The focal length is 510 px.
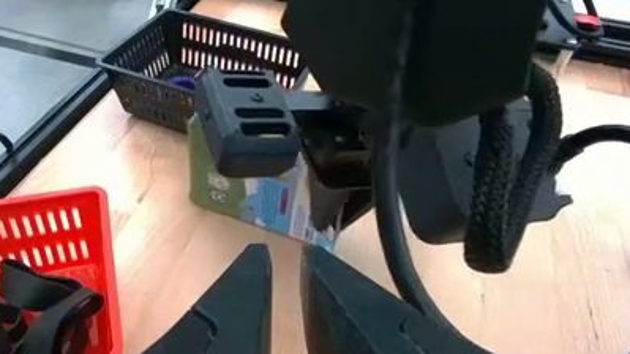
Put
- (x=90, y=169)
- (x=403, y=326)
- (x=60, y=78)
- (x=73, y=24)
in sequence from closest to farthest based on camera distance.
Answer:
1. (x=403, y=326)
2. (x=90, y=169)
3. (x=60, y=78)
4. (x=73, y=24)

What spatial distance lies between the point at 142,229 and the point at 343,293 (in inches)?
11.12

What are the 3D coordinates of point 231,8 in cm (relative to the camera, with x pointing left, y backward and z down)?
(9.8, -58.8, -19.5)

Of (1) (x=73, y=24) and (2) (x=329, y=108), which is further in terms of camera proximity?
(1) (x=73, y=24)

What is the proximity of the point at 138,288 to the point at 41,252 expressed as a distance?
6.2cm

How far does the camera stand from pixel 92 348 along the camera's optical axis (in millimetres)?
250

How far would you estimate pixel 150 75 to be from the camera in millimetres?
447

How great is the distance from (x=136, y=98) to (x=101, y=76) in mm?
83

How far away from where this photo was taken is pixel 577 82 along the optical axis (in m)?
0.55

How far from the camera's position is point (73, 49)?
1978mm

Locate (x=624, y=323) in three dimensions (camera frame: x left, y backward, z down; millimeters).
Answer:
(-185, -337, 89)

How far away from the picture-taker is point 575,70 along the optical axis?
0.56 metres

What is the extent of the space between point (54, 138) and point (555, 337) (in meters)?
0.38

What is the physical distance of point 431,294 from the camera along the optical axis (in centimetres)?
33.1

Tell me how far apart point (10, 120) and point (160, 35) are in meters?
1.48

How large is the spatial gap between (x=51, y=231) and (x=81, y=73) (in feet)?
5.92

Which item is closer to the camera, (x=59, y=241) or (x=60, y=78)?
(x=59, y=241)

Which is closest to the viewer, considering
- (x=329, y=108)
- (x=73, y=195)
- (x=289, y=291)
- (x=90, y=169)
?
(x=329, y=108)

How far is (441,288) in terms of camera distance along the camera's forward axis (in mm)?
336

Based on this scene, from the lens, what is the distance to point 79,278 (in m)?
0.29

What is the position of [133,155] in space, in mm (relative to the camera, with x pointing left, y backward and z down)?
(143, -388, -17)

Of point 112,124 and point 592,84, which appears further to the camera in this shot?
point 592,84

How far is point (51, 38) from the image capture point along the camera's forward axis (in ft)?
6.63
